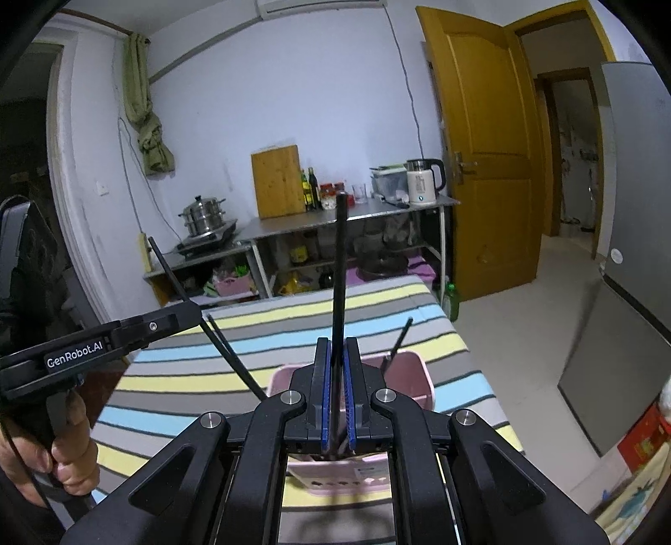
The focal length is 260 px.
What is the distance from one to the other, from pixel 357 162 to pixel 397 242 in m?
0.574

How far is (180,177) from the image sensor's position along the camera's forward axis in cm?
148.3

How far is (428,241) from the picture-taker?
5.220 ft

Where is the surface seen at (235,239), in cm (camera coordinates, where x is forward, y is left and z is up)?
(135.6, 54.2, 23.6)

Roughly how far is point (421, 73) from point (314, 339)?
180.0 centimetres

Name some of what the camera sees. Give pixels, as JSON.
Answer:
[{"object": "black chopstick", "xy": [396, 349]}]

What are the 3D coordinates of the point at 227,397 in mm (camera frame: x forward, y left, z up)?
(394, 185, -202)

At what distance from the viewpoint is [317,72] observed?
124.9cm

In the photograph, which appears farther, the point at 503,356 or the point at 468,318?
the point at 468,318

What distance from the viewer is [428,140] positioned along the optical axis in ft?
4.832

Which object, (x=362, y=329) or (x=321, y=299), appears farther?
(x=321, y=299)

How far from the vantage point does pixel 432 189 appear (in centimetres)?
119.2

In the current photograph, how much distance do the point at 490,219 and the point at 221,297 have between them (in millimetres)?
1679

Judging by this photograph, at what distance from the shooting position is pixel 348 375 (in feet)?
0.297

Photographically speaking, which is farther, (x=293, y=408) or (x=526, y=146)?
(x=526, y=146)

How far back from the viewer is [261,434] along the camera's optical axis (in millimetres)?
60

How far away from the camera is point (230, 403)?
1.249 ft

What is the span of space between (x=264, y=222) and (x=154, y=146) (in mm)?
1003
